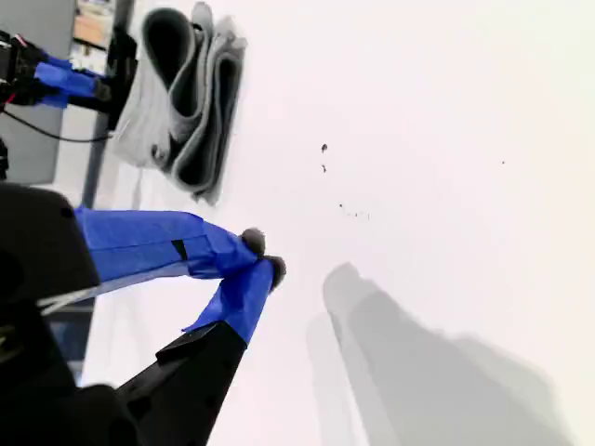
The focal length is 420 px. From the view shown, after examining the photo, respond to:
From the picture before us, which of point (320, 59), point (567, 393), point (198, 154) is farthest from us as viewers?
point (198, 154)

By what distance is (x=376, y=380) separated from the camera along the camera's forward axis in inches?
5.22

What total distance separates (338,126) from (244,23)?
12.7 cm

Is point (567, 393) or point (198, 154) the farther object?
point (198, 154)

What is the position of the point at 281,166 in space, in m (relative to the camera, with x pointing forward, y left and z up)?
(0.191, 0.009, 0.025)

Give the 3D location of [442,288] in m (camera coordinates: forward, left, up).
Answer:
(0.115, -0.039, -0.018)

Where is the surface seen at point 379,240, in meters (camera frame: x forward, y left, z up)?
(0.134, -0.025, -0.006)

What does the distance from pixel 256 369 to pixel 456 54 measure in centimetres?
15.4

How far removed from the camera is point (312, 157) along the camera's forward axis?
16.8cm

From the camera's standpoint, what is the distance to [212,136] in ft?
0.858

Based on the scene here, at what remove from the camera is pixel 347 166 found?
14.9 centimetres

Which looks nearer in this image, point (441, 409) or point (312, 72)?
point (441, 409)

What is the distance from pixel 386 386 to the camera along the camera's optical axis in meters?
0.129

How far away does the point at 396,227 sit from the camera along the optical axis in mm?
128

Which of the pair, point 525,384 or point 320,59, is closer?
point 525,384

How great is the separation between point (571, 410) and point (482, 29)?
0.091m

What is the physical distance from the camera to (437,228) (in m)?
0.117

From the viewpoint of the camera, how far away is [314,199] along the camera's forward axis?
16.5cm

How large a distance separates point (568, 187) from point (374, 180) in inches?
2.26

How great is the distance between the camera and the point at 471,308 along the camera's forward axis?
108 millimetres

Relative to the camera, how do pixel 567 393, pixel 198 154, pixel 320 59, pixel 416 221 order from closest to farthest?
pixel 567 393 → pixel 416 221 → pixel 320 59 → pixel 198 154

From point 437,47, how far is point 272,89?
101 millimetres

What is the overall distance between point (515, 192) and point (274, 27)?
0.154 meters
